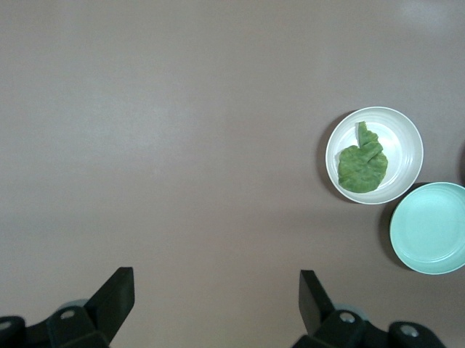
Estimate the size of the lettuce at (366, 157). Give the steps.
Real span ≈ 12.5 cm
Opposite edges: (347, 190), (378, 137)
Span in the image = sqrt((378 - 347)^2 + (190 - 137)^2) = 61 px
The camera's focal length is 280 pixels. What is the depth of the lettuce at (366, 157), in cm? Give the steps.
Distance from the camera = focal length * real span / span in the image = 280 * 12.5 / 61 = 57.4 cm
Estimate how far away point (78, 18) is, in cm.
56.0
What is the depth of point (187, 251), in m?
0.610
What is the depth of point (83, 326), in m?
0.104
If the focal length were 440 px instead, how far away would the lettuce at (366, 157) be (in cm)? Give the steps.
Distance from the camera = focal length * real span / span in the image = 440 * 12.5 / 61 = 90.2 cm
